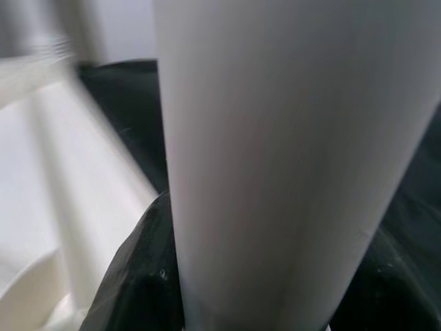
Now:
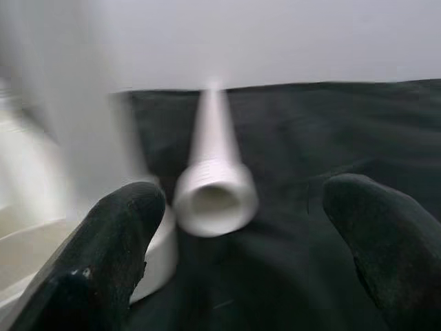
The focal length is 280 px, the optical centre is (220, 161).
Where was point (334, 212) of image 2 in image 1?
on the gripper
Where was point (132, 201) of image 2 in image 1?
on the gripper
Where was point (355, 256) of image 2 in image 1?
on the gripper
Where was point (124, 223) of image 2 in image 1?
on the gripper
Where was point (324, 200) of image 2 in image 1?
on the gripper
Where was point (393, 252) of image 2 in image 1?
on the gripper
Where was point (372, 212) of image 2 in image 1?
on the gripper
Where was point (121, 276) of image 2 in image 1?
on the gripper
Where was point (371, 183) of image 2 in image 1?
on the gripper
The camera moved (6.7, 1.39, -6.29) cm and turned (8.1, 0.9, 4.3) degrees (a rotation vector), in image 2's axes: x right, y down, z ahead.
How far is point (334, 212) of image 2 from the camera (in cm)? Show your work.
Match in image 1: it moves with the camera, so can't triangulate
Depth ≈ 9.3 cm
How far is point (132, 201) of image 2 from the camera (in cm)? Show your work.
Match in image 1: it moves with the camera, so can't triangulate
Depth ≈ 7.9 cm
